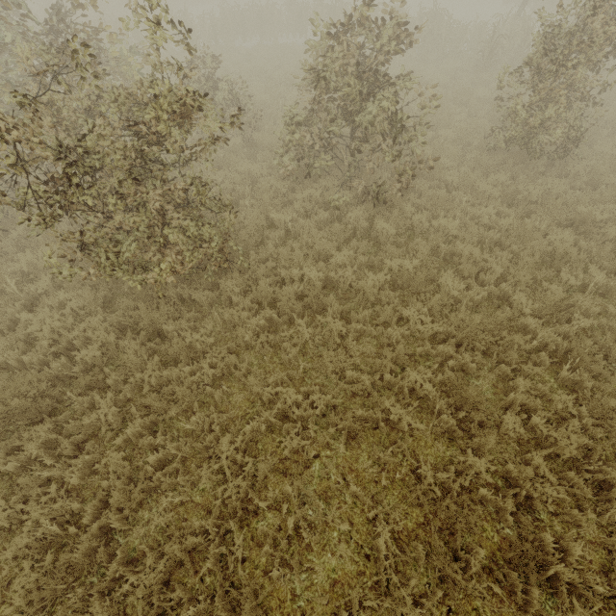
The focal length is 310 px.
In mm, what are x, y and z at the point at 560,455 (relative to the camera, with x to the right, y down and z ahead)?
(3611, 2112, 4402)

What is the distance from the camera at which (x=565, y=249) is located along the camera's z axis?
624 centimetres

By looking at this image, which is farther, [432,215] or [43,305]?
[432,215]

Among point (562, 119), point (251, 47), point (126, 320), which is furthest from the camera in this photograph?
point (251, 47)

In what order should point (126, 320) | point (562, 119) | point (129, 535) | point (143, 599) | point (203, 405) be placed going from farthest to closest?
point (562, 119)
point (126, 320)
point (203, 405)
point (129, 535)
point (143, 599)

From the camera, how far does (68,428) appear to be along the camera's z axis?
475 cm

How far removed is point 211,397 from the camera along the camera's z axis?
201 inches

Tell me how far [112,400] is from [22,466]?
134cm

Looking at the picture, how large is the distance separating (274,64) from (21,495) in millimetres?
19112

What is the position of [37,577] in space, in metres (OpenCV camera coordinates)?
(-2.96, 2.94, 3.37)

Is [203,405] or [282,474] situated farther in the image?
[203,405]

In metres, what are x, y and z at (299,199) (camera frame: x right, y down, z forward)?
(-0.22, -2.89, 8.21)

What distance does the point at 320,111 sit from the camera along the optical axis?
7.10m

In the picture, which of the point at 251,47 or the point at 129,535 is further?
the point at 251,47

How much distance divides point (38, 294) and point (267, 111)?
10180mm

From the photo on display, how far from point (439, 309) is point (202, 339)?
4.20 metres

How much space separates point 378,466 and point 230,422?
231 cm

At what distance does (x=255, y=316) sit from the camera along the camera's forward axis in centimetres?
609

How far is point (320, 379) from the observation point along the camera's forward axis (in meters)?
5.23

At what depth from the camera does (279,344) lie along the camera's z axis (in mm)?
5574

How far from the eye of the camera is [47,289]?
636cm

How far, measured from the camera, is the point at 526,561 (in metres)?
3.45

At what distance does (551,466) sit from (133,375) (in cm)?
634
